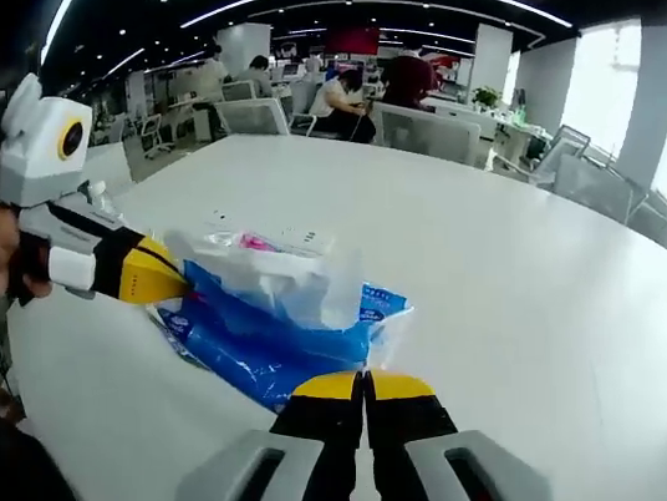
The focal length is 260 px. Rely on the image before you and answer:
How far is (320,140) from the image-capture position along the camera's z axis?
3.167ft

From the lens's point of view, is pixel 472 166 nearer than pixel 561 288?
No

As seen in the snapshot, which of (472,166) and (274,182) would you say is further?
(472,166)

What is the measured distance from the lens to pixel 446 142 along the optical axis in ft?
2.921

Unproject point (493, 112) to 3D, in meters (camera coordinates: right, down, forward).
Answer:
(1.892, -1.694, 2.448)

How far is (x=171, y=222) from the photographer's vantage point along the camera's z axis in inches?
20.36

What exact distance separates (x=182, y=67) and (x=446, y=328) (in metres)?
5.409

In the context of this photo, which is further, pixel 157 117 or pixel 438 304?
pixel 157 117

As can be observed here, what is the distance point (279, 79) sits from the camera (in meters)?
3.079

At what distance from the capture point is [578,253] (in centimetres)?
44.0

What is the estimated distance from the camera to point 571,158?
779mm

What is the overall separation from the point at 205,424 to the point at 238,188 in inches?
21.51

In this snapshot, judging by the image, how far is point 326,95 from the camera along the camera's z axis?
2.288 meters

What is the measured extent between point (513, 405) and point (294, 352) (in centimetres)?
27.7

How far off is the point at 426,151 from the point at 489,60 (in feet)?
15.564

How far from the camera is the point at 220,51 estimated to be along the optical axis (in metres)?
3.214

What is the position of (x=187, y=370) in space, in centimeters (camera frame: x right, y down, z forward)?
(-18.2, 14.4, 26.2)
